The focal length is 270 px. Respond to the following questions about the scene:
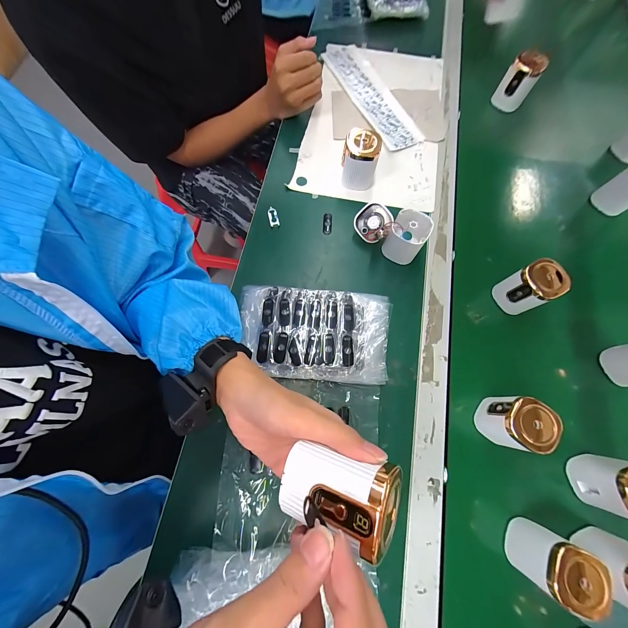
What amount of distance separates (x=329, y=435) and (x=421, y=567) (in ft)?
0.885

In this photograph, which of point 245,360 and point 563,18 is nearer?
point 245,360

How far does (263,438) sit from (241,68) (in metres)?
0.754

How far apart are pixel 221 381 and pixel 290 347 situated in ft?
0.399

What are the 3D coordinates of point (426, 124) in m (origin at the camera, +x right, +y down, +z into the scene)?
(0.218, -0.368, 0.528)

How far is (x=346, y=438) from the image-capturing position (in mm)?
193

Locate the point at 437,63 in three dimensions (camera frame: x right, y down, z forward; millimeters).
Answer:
(266, -537, 582)

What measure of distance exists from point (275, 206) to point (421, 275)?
0.274 m

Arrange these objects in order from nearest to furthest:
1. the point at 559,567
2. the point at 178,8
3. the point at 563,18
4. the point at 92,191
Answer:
the point at 92,191 → the point at 559,567 → the point at 178,8 → the point at 563,18

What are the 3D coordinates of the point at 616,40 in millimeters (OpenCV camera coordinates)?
(825, -746, 740)

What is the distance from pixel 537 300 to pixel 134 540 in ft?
2.148

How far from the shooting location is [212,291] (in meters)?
0.333

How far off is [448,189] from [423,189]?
0.156ft

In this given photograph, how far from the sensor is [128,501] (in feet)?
1.142

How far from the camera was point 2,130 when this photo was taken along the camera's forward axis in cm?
17.3

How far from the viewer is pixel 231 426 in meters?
0.250

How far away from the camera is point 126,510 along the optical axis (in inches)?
13.89

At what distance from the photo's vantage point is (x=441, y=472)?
1.150 ft

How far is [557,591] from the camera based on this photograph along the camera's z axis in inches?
10.48

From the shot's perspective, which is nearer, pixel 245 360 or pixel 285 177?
pixel 245 360

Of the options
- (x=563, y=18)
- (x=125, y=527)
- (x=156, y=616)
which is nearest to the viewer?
(x=156, y=616)

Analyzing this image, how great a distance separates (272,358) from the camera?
36.0 cm
